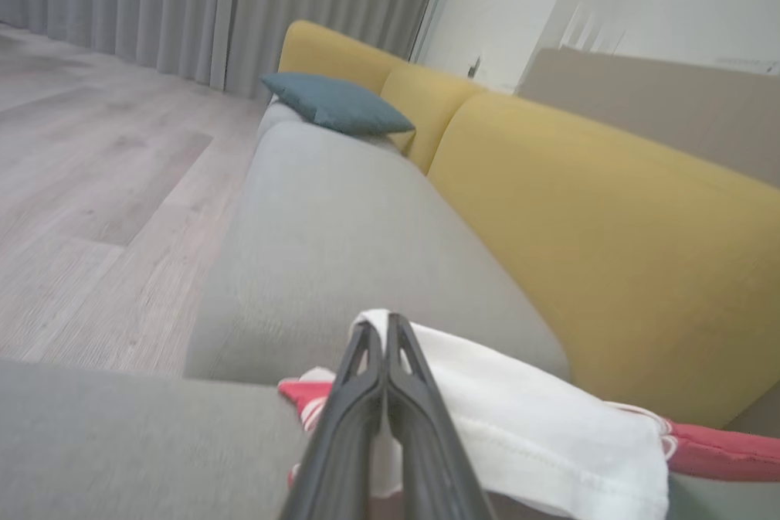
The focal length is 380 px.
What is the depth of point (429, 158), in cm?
148.2
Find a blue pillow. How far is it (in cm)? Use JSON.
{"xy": [335, 103], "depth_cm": 136.9}
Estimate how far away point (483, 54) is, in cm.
191.8
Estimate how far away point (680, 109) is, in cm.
89.6
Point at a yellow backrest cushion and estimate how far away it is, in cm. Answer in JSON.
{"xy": [685, 273], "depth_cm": 51.6}
